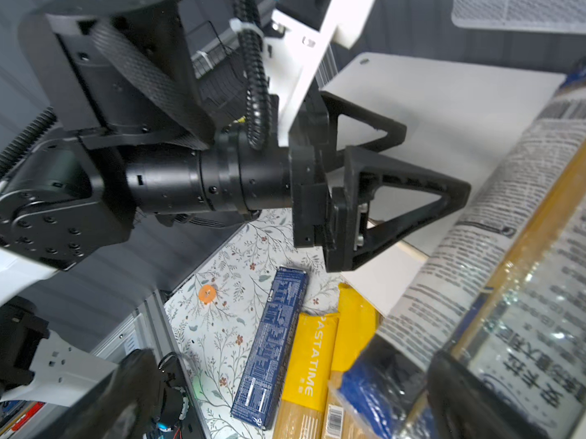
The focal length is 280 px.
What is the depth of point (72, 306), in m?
0.672
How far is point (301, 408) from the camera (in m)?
0.454
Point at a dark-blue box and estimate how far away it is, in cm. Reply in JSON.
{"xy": [255, 403], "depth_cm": 48.2}
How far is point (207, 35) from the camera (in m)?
0.581
